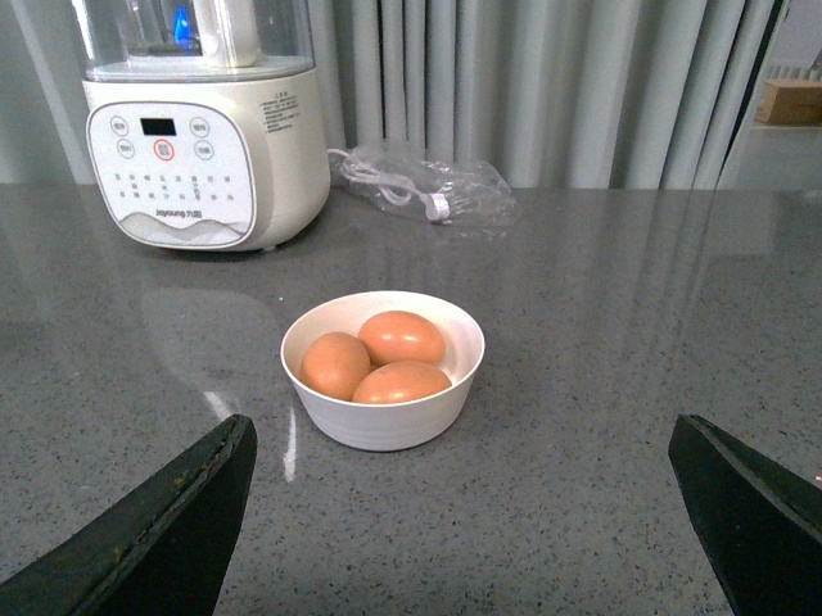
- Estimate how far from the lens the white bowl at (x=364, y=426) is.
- 271 mm
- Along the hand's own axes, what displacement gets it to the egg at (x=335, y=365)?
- Left by 53 mm / down by 104 mm / forward by 166 mm
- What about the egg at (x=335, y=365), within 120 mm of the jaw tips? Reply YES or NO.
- NO
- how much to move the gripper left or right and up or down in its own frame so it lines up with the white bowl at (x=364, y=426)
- Left by 34 mm / down by 117 mm
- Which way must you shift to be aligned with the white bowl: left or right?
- Left
